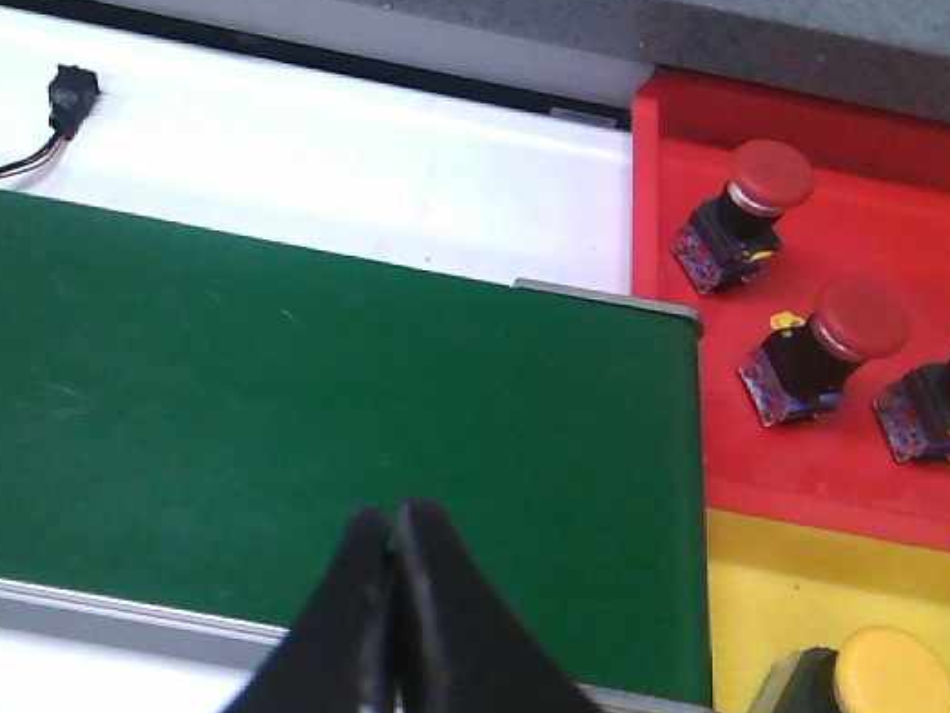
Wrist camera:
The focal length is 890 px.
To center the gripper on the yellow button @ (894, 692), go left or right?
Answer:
right
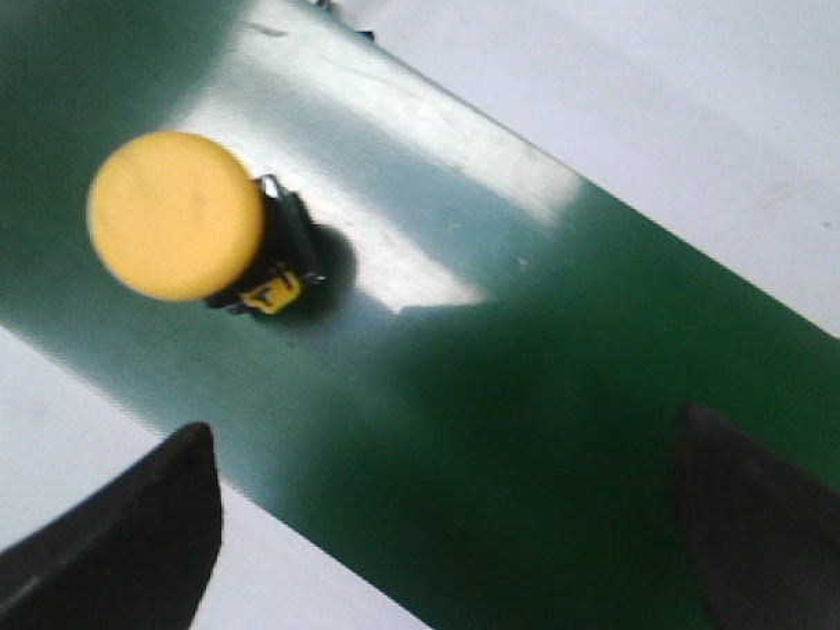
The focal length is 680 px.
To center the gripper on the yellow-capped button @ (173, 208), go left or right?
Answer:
left
